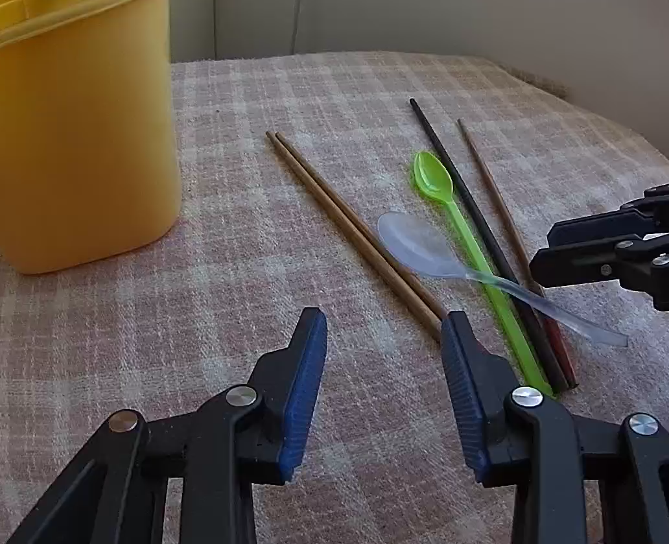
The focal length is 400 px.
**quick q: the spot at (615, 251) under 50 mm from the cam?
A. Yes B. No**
B. No

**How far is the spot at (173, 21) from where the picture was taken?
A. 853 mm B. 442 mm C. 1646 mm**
B. 442 mm

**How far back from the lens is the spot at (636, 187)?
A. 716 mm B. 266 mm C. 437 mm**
B. 266 mm

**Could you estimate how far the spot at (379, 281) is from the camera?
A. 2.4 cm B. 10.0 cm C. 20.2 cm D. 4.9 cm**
C. 20.2 cm

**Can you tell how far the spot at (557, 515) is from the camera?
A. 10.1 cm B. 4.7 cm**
B. 4.7 cm

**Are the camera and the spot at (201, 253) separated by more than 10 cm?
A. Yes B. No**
A. Yes

